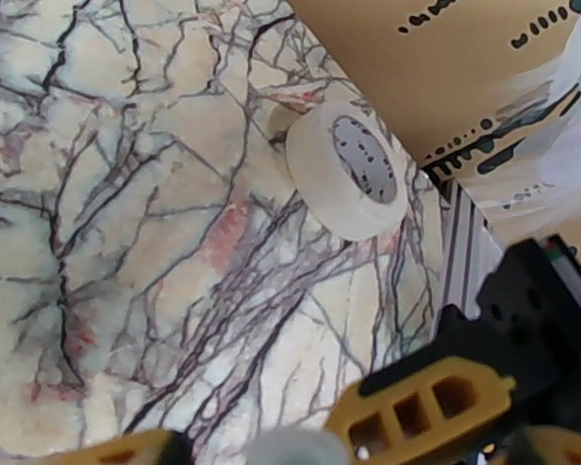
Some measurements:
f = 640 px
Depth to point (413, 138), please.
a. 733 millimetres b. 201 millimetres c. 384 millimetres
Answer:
a.
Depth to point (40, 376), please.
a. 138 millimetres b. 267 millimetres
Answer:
b.
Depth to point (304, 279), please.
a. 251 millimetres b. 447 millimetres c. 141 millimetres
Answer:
b.
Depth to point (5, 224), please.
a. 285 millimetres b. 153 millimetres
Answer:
a.
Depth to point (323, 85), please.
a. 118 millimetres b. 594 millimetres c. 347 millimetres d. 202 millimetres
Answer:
b.
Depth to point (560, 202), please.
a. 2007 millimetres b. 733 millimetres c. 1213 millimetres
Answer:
b.
